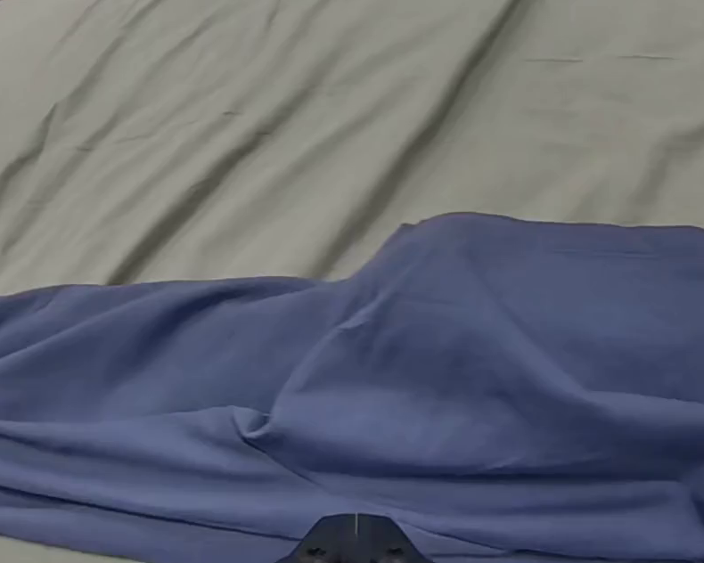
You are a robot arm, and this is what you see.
Along the camera's viewing axis, the spot at (398, 102) is 329 mm out.
The spot at (64, 246) is at a depth of 328 mm.
The spot at (605, 92) lies at roughly 302 mm from the camera.
The distance from the camera to the spot at (72, 143) is 401 mm.
Relative to the spot at (522, 545), the spot at (363, 202) is further back by 116 mm.
Relative to the camera, the spot at (327, 299) sits at a depth of 232 mm.
